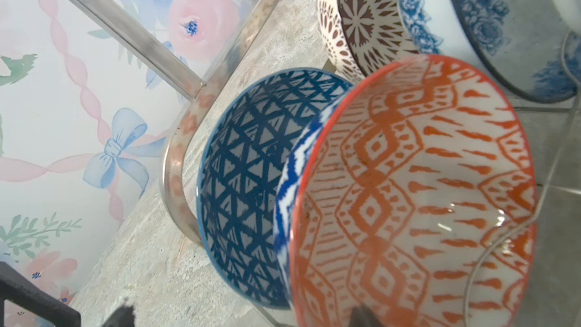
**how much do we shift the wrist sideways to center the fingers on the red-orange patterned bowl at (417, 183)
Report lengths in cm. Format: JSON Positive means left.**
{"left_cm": -8.4}

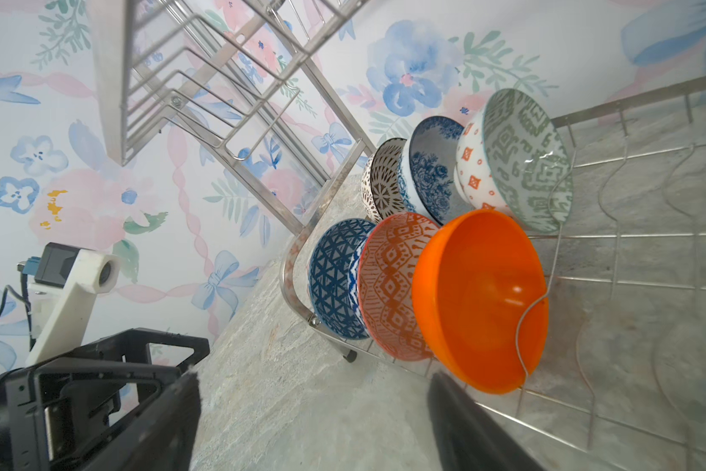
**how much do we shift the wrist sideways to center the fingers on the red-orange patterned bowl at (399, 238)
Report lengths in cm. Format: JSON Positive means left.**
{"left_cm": -7.9}

